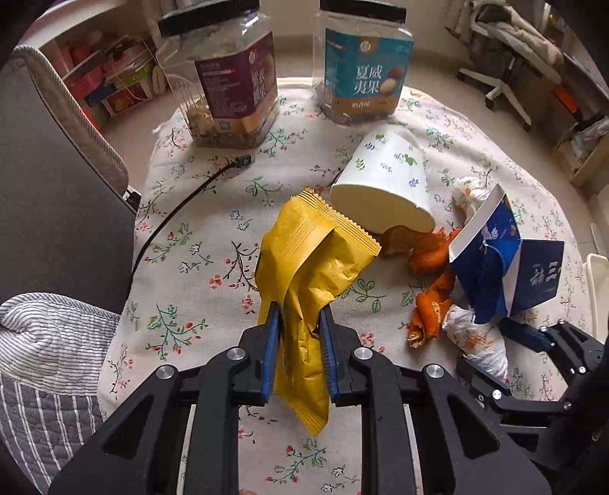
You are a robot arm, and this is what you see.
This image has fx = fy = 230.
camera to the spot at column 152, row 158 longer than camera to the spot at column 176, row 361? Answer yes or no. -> yes
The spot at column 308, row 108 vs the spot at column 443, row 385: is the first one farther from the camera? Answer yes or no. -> yes
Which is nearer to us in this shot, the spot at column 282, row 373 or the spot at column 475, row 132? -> the spot at column 282, row 373
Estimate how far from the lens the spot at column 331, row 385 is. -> 6.8 centimetres
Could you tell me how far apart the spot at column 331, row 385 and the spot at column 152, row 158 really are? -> 31.5 centimetres
